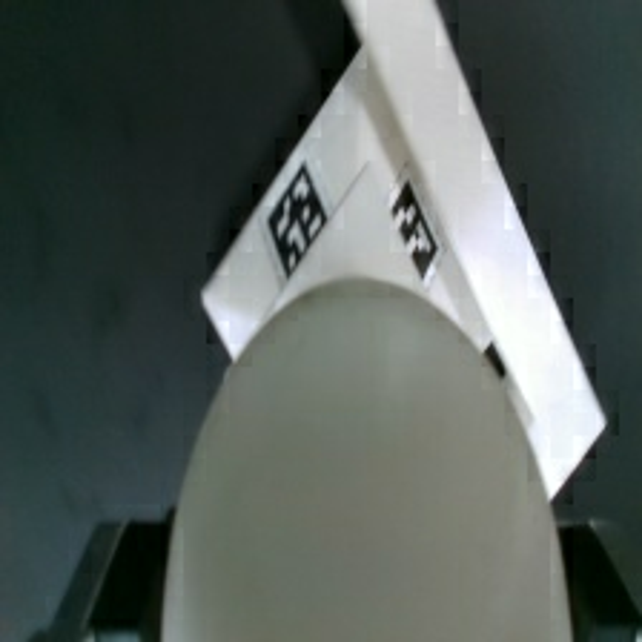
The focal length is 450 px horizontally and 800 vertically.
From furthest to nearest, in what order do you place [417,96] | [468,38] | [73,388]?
[73,388], [468,38], [417,96]

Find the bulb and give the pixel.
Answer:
(359, 474)

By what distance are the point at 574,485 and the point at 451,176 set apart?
112 millimetres

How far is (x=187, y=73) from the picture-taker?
0.601 ft

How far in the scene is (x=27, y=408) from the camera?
20.6 cm

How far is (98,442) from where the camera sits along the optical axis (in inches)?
8.21

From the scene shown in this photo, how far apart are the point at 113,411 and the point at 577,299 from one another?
0.207 metres

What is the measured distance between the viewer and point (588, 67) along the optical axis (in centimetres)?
18.1

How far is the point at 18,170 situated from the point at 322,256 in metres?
0.143

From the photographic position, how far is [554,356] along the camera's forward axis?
0.168 m

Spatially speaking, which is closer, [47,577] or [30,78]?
[30,78]

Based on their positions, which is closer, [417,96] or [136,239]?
[417,96]

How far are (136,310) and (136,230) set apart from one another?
0.066ft

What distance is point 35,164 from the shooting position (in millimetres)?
190

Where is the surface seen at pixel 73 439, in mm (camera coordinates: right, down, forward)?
(-116, 32, 209)

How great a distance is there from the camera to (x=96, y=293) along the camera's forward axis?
198 millimetres

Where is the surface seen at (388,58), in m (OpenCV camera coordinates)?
(0.021, -0.049, 0.152)

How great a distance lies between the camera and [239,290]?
0.591ft
